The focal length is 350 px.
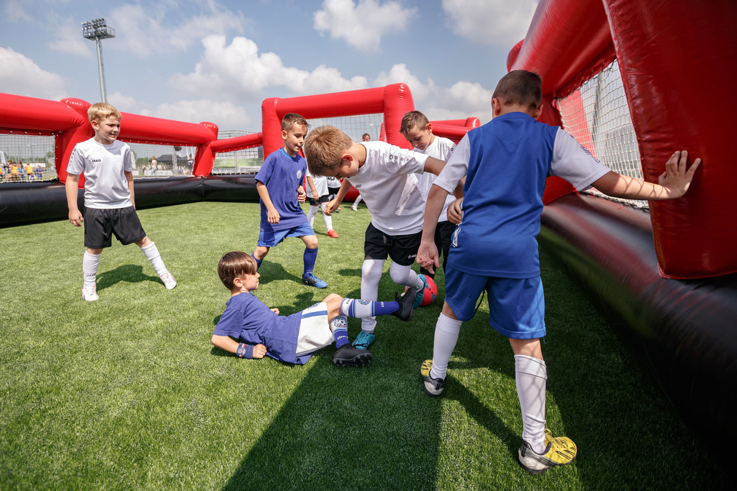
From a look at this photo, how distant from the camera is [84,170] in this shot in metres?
3.29

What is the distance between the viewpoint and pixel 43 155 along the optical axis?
833cm

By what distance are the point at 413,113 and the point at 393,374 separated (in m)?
2.39

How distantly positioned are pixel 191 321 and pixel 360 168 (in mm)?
1919

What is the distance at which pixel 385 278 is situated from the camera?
13.3 ft

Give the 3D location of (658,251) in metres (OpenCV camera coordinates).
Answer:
(1.42, 0.03, 1.73)

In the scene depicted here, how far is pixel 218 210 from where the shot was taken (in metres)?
9.18

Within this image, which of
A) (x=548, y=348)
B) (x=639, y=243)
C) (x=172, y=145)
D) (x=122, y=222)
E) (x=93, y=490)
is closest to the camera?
(x=93, y=490)

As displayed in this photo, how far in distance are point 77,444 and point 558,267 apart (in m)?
4.55

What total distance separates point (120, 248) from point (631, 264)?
603cm

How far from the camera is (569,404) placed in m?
1.97

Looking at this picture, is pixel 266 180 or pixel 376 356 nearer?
pixel 376 356

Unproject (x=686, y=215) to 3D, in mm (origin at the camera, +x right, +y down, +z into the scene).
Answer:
(1380, -130, 1533)

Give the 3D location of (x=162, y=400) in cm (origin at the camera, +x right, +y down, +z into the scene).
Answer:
(-116, 87, 199)

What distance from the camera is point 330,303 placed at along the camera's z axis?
2426mm

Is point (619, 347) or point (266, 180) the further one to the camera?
point (266, 180)

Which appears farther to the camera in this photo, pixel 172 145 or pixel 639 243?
pixel 172 145

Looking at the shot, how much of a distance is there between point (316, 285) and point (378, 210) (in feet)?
5.29

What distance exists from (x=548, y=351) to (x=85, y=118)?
965 centimetres

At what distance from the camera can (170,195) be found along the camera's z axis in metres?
9.73

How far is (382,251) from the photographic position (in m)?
2.54

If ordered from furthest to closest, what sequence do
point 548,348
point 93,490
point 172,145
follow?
point 172,145
point 548,348
point 93,490

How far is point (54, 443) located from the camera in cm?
167
